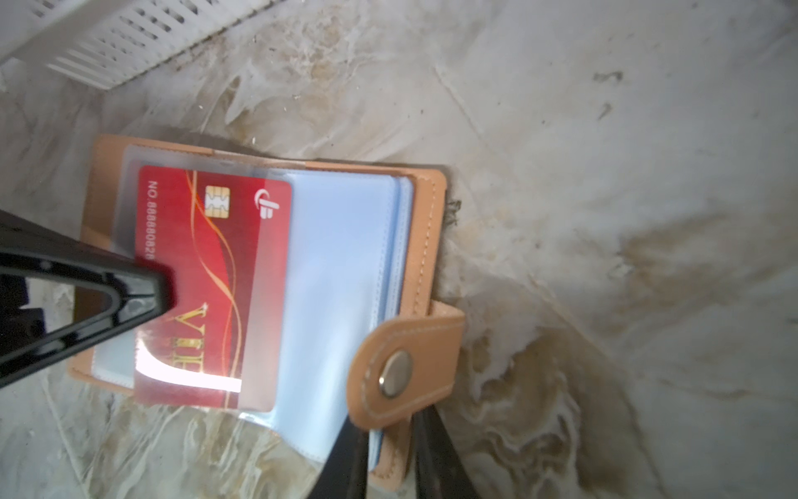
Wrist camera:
### With sorted(objs, key=lambda o: -o.x), would the white slotted basket at column 101, row 40 appear before or after a detection at the image's centre column?
Options: after | before
after

### With 12 o'clock as straight ahead, which is closer to the direction of the red VIP credit card at column 212, row 221 for a viewer in front of the camera looking back at it: 9 o'clock or 3 o'clock?
Options: 3 o'clock | 9 o'clock
3 o'clock

